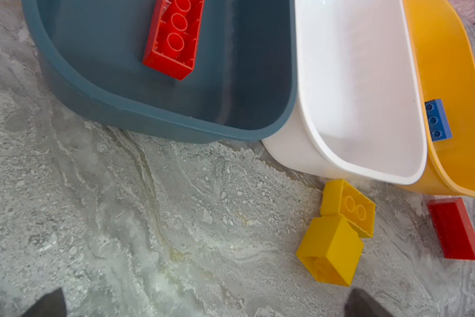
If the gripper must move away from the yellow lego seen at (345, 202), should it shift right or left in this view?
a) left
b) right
a
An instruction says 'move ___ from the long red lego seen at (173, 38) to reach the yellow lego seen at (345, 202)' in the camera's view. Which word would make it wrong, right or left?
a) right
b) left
b
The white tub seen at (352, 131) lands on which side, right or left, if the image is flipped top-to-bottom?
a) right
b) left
a
